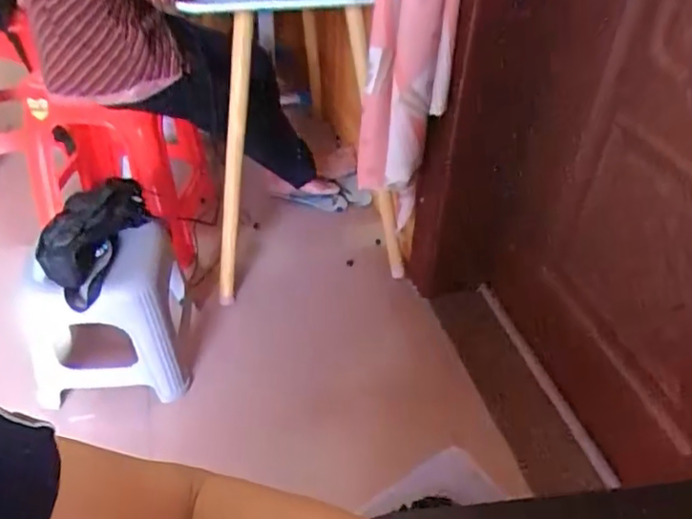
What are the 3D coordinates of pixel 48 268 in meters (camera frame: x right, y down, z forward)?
(-0.527, 0.016, 1.076)

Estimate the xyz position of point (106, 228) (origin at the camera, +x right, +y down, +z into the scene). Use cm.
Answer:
(-45.4, -5.9, 115.2)

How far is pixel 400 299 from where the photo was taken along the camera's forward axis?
170.2 centimetres

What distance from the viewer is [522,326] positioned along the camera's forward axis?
160.7cm

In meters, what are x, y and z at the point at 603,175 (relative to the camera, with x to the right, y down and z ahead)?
(0.515, -0.168, 1.212)

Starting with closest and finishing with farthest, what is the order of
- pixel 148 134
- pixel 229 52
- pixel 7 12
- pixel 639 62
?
pixel 639 62, pixel 229 52, pixel 148 134, pixel 7 12

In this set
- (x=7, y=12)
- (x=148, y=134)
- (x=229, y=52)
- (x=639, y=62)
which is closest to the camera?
(x=639, y=62)

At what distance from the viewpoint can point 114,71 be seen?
130.0 cm

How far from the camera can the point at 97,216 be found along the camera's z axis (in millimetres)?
1145

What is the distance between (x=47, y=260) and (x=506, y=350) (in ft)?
3.636

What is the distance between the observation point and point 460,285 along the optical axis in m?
1.620

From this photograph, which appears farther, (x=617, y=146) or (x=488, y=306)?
(x=488, y=306)

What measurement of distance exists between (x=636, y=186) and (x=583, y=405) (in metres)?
0.657

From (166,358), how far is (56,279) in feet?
0.906

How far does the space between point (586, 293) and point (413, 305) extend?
17.75 inches

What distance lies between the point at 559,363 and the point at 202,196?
42.39 inches

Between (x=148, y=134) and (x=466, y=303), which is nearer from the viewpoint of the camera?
(x=148, y=134)

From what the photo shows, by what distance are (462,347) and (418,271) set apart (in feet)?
0.772

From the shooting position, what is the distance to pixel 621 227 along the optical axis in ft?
4.326

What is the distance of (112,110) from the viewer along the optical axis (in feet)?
4.245

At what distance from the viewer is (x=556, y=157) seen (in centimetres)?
126.5

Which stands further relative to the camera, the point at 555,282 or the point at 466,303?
the point at 466,303

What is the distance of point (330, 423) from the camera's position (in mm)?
1685
